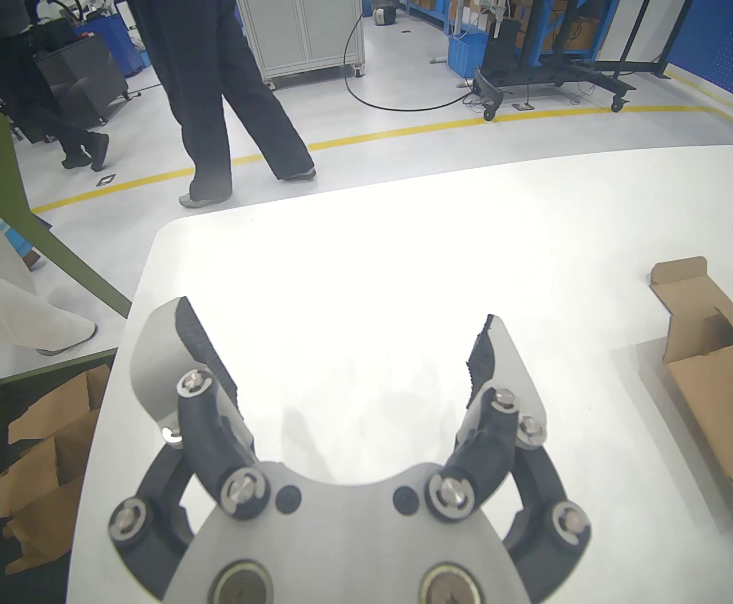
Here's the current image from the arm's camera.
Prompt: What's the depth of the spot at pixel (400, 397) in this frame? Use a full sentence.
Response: The spot at pixel (400, 397) sits 0.209 m from the camera.

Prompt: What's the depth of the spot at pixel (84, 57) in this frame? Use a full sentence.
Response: The spot at pixel (84, 57) sits 2.290 m from the camera.

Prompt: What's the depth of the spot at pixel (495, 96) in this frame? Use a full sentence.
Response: The spot at pixel (495, 96) sits 1.627 m from the camera.

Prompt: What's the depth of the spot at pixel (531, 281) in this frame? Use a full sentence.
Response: The spot at pixel (531, 281) sits 0.259 m from the camera.

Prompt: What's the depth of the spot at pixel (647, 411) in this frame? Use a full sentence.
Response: The spot at pixel (647, 411) sits 0.188 m from the camera.

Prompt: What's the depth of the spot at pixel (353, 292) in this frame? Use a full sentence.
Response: The spot at pixel (353, 292) sits 0.265 m from the camera.

